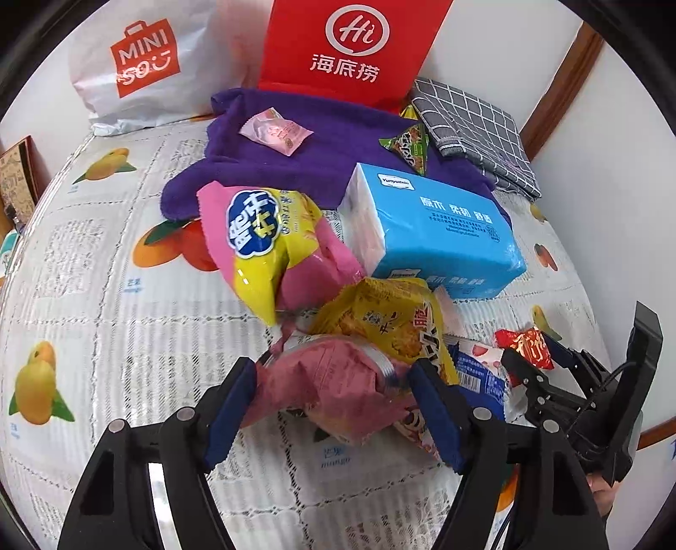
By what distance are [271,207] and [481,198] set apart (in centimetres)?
20.0

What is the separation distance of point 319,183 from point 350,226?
0.045 meters

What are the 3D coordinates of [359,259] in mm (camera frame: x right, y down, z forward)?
(18, -24, 180)

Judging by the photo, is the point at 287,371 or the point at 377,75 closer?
the point at 287,371

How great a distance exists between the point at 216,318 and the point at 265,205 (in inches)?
3.03

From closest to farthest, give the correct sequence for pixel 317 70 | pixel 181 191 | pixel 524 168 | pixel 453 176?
1. pixel 181 191
2. pixel 317 70
3. pixel 453 176
4. pixel 524 168

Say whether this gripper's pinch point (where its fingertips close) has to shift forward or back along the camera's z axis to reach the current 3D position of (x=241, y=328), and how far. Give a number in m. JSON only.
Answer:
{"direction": "forward", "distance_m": 0.022}

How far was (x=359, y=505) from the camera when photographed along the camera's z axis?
114 mm

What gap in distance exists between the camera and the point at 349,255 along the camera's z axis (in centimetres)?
17.3

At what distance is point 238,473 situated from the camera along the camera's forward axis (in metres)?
0.109

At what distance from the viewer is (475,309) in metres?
0.214

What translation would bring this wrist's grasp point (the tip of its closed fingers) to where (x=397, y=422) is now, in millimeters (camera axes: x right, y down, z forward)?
(37, 40, 4)

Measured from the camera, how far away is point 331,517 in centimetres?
10.8

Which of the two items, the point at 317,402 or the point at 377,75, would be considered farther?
the point at 377,75

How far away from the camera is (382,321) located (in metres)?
0.118

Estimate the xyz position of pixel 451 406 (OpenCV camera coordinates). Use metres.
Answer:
(0.040, 0.038, 0.076)

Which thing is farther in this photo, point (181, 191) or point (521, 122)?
point (521, 122)

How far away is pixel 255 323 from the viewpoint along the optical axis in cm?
15.7

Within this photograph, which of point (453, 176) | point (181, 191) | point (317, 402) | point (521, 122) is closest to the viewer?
point (317, 402)

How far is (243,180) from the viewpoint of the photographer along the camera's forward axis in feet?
0.578

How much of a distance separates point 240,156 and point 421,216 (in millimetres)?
184

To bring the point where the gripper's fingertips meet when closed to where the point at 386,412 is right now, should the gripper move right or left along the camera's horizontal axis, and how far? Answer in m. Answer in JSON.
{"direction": "right", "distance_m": 0.024}

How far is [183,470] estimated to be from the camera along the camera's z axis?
48 mm

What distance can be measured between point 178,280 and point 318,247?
0.101 metres

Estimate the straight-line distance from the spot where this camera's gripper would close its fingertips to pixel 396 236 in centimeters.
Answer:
8.0

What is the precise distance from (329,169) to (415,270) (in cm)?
15.5

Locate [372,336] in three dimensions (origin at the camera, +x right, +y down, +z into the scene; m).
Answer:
(0.018, 0.020, 0.118)
